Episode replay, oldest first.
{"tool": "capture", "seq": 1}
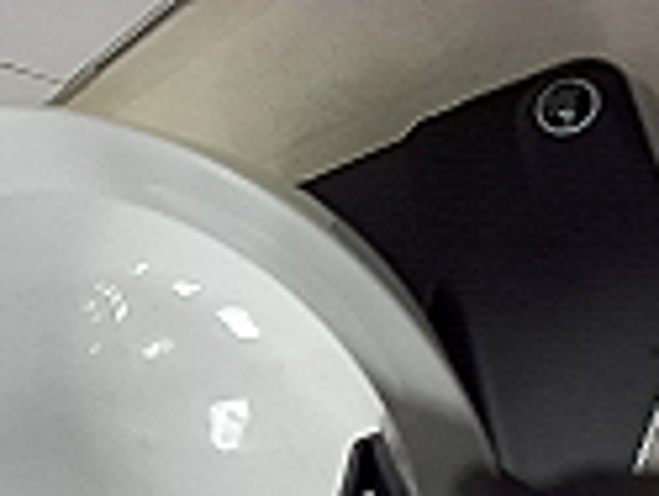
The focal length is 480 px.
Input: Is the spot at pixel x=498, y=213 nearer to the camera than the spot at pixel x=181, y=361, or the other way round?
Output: That's the spot at pixel x=181, y=361.
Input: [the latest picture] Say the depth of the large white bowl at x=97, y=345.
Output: Approximately 17.3 centimetres.
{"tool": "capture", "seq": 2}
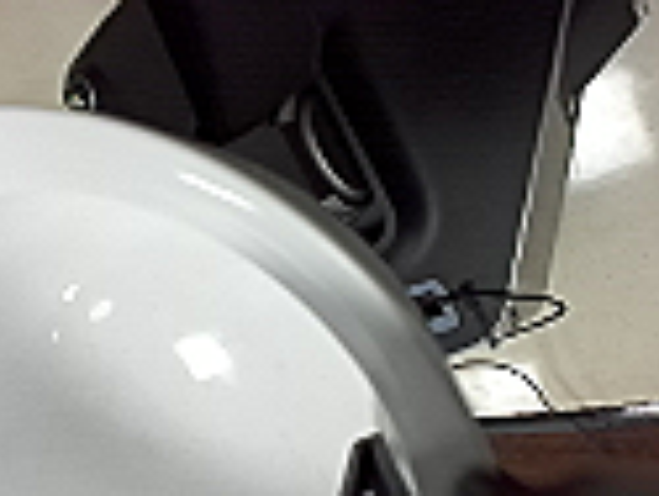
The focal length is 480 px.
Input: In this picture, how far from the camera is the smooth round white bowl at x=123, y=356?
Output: Approximately 16.1 centimetres.
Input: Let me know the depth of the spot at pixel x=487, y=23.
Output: 38.2 centimetres, roughly.
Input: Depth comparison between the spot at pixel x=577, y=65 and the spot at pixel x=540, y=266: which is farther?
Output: That's the spot at pixel x=540, y=266.
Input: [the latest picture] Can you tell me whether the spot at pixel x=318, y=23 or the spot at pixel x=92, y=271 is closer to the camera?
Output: That would be the spot at pixel x=92, y=271.
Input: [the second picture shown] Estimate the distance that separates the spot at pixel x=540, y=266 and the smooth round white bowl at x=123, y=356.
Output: 43.1 centimetres
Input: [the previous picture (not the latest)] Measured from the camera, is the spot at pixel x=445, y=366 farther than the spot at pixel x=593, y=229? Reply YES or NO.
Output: NO.
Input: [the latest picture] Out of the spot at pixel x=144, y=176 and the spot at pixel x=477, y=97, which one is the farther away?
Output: The spot at pixel x=477, y=97.
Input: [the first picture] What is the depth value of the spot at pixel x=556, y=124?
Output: I'd estimate 44.0 centimetres.
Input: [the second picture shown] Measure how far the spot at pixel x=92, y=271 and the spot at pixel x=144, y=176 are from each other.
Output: Roughly 5.6 centimetres.
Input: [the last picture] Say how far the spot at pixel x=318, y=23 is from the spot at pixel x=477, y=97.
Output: Best guess: 16.9 centimetres.
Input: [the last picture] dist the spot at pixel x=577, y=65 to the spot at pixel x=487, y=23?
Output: The distance is about 9.4 centimetres.
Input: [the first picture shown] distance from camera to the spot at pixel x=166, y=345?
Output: 17.3 centimetres from the camera.
